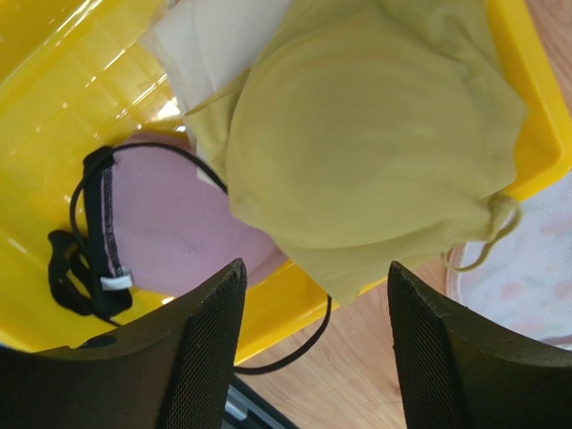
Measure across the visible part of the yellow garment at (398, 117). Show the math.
Actual size ≈ 15.1 cm
Edges: (229, 191), (500, 74)
Size in the image = √((500 − 229)² + (191 − 74)²) = 295 px
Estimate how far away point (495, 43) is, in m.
0.193
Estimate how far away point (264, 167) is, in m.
0.194
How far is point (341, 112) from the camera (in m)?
0.181
